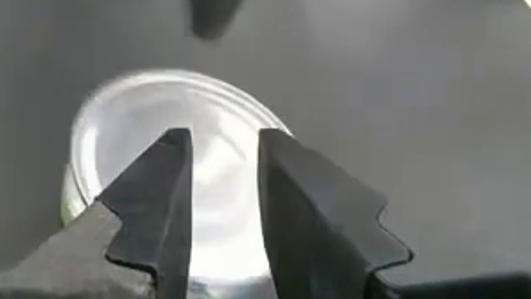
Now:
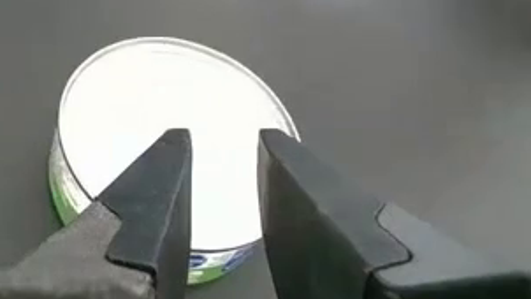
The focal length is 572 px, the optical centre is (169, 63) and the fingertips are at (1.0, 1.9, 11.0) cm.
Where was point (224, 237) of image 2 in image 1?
[232, 271]
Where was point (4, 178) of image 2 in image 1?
[16, 210]
